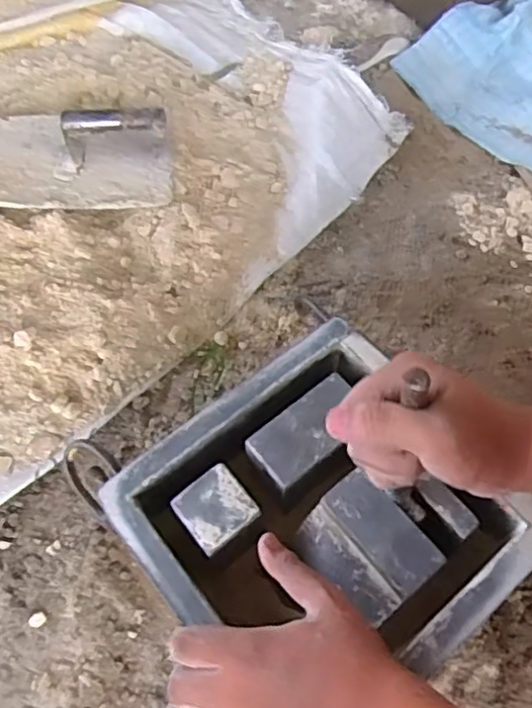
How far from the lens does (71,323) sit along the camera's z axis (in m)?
0.637

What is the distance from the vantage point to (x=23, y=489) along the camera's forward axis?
1.933 ft

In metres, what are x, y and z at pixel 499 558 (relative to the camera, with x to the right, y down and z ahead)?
(0.162, 0.141, 0.441)

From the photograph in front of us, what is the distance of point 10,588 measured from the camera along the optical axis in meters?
0.557

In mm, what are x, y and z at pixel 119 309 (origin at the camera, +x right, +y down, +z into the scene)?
(-146, -44, 644)

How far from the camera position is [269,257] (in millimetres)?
704

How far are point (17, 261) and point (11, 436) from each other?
193 mm

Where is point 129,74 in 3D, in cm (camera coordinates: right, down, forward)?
(-16.9, -34.6, 78.9)

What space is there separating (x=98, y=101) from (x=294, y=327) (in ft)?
1.285

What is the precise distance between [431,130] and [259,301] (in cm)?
36.1

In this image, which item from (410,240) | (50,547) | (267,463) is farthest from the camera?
(410,240)

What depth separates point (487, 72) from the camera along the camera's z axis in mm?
848

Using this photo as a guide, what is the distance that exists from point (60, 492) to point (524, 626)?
1.365ft

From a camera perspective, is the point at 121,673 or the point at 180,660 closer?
the point at 180,660

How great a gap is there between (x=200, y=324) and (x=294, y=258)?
13.7cm

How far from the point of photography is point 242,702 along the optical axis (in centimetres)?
38.6

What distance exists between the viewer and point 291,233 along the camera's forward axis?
71.1 centimetres

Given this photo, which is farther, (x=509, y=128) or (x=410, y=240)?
(x=509, y=128)

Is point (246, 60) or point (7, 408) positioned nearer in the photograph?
point (7, 408)

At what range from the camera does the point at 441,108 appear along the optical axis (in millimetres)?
841

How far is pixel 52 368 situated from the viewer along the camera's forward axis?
2.064 ft

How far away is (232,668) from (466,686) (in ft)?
0.748

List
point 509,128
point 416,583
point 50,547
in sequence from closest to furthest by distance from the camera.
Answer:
point 416,583 < point 50,547 < point 509,128
